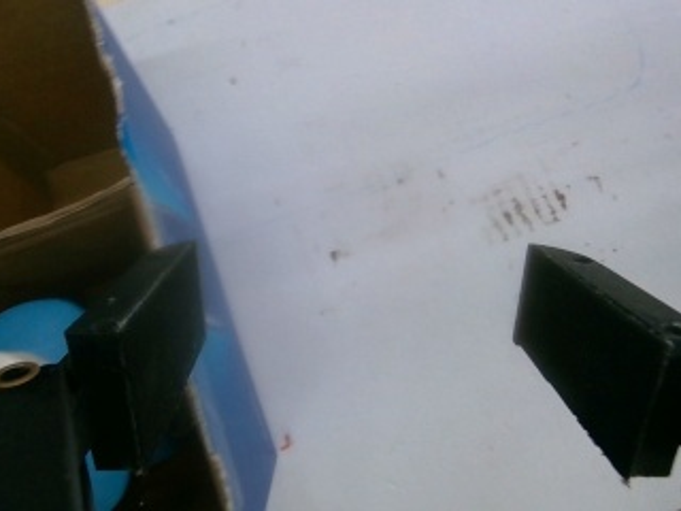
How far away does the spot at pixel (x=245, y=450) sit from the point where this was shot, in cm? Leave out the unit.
21.9

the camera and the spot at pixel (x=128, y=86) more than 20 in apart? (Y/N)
N.

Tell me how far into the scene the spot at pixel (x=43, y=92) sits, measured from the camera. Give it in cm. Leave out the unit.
24.9

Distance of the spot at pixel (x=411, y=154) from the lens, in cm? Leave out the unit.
35.6

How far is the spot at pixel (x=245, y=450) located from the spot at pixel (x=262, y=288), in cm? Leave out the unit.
13.2

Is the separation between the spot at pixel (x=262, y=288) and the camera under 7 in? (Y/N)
N.

